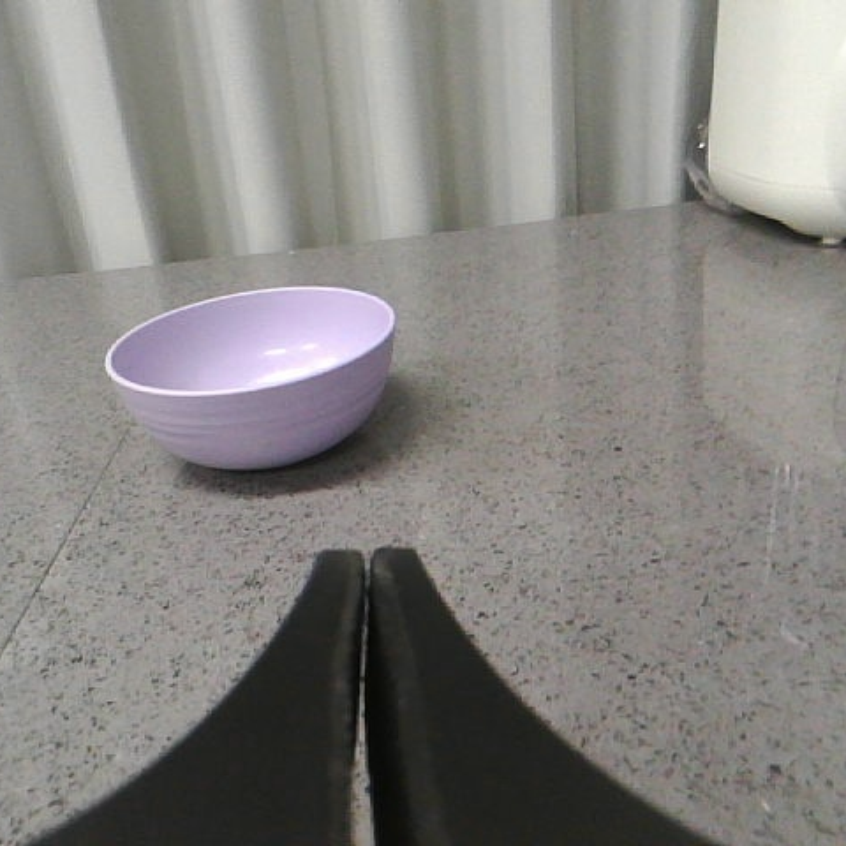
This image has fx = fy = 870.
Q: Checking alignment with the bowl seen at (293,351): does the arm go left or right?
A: The side of the gripper that the bowl seen at (293,351) is on is the left.
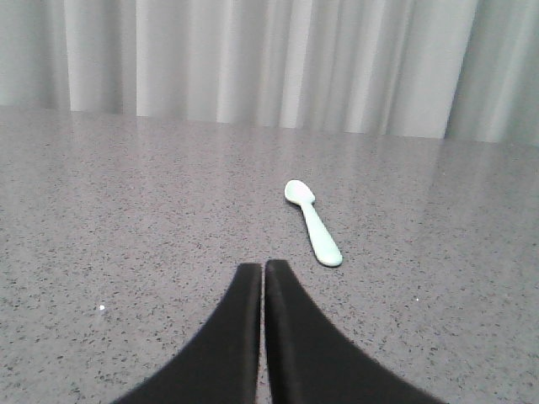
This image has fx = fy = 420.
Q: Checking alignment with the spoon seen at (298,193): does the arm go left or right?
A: The side of the gripper that the spoon seen at (298,193) is on is the right.
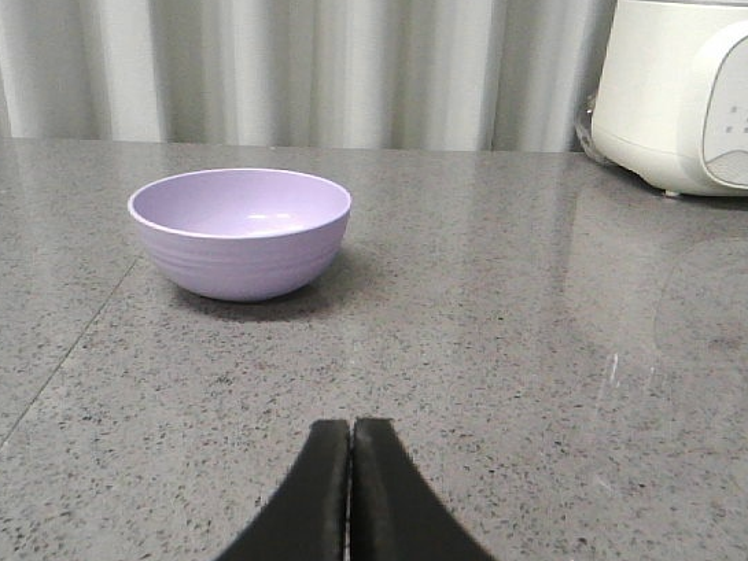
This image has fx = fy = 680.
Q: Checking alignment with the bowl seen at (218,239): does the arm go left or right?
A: The side of the gripper that the bowl seen at (218,239) is on is the left.
